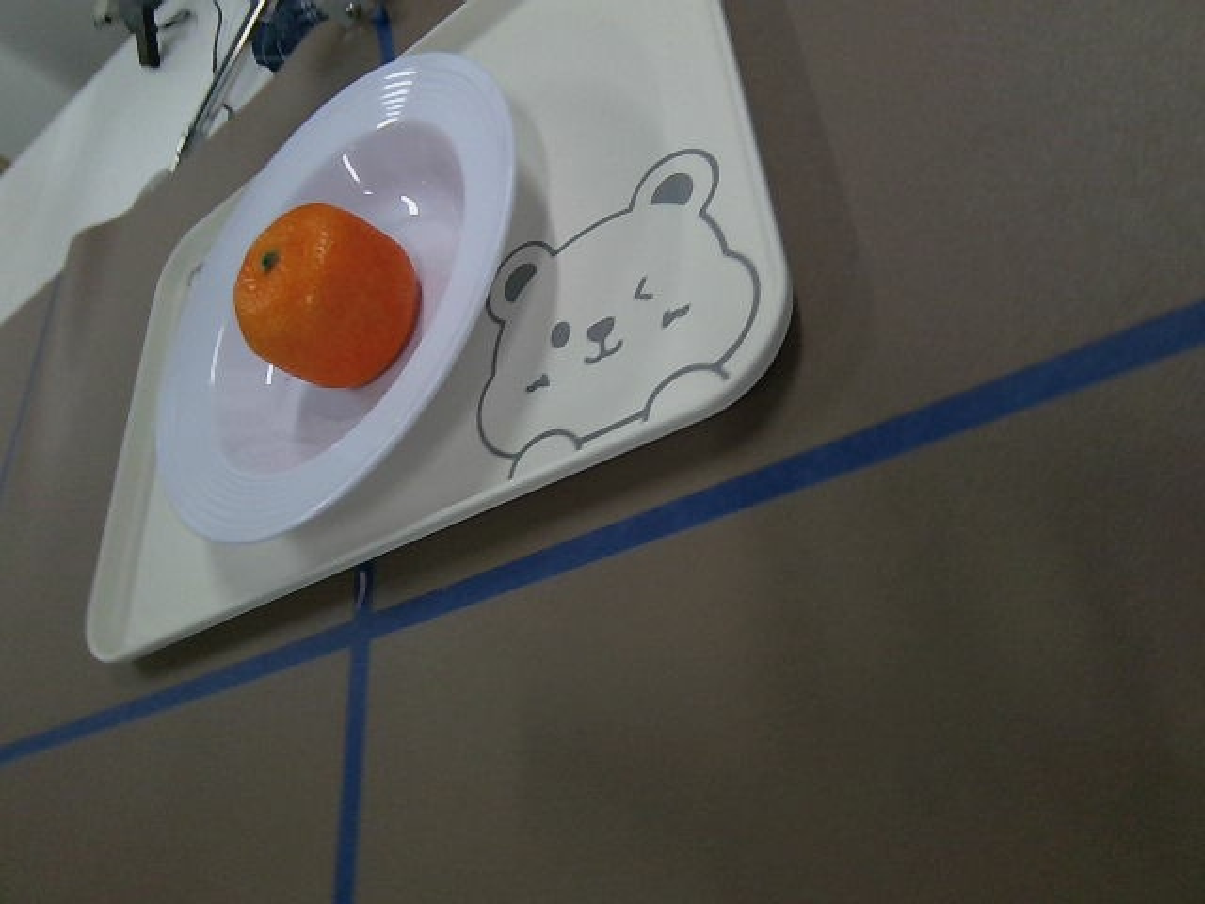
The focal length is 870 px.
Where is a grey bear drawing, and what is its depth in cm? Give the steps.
Location: (642, 302)
Opposite edges: (492, 370), (731, 250)
Span in pixels = sqrt((731 - 492)^2 + (370 - 250)^2) = 267 px
Real span ≈ 9.5 cm
Distance = focal length * real span / span in pixels = 870 * 9.5 / 267 = 31.0 cm
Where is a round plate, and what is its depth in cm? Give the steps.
Location: (260, 447)
Opposite edges: (202, 534), (470, 65)
Span in pixels = sqrt((470 - 202)^2 + (534 - 65)^2) = 540 px
Real span ≈ 21.0 cm
Distance = focal length * real span / span in pixels = 870 * 21.0 / 540 = 33.8 cm
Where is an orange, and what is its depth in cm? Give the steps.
Location: (324, 287)
Opposite edges: (246, 256), (409, 338)
Span in pixels = sqrt((409 - 246)^2 + (338 - 256)^2) = 182 px
Real span ≈ 6.6 cm
Distance = focal length * real span / span in pixels = 870 * 6.6 / 182 = 31.5 cm
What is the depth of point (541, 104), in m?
0.36
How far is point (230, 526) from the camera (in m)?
0.33
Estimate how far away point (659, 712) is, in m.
0.23
